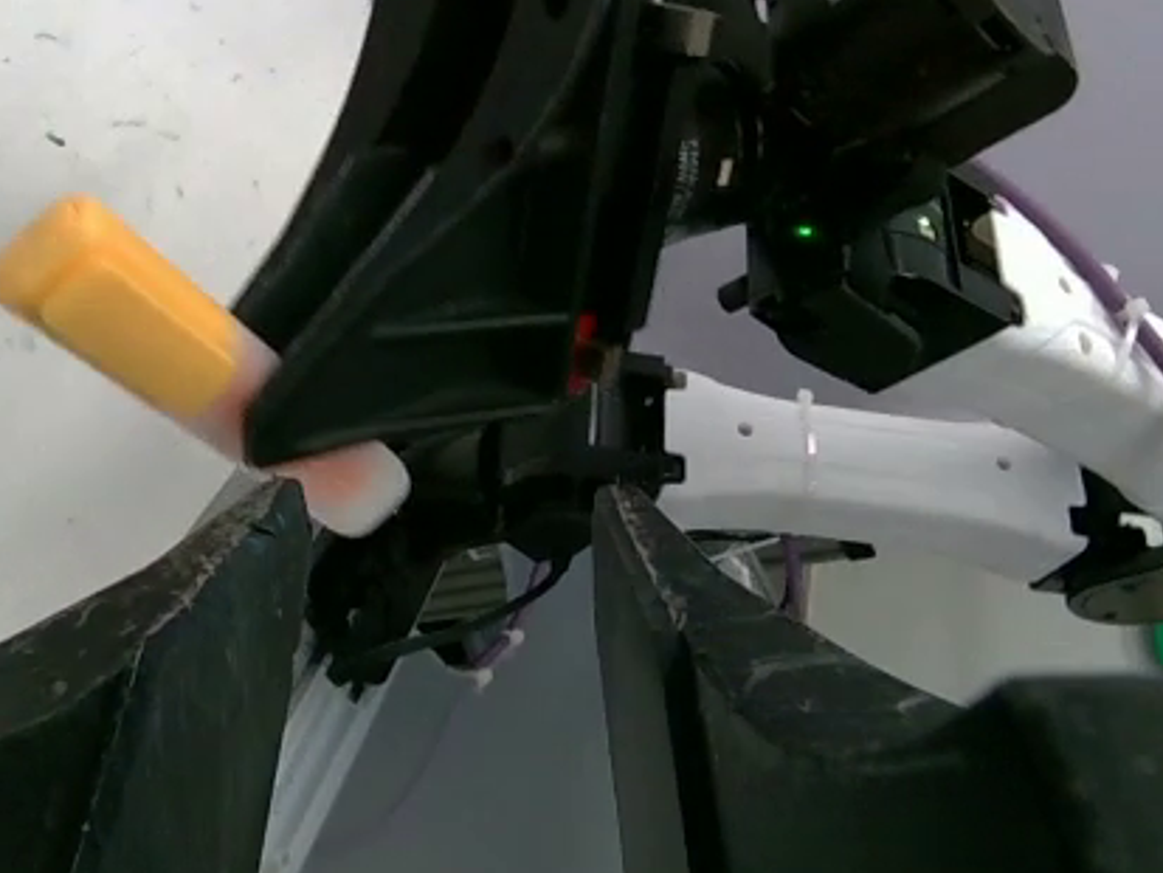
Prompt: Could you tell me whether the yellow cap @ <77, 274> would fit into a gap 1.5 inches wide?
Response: Yep.

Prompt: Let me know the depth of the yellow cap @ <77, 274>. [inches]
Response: 7.0

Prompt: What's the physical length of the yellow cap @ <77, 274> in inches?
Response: 1.8

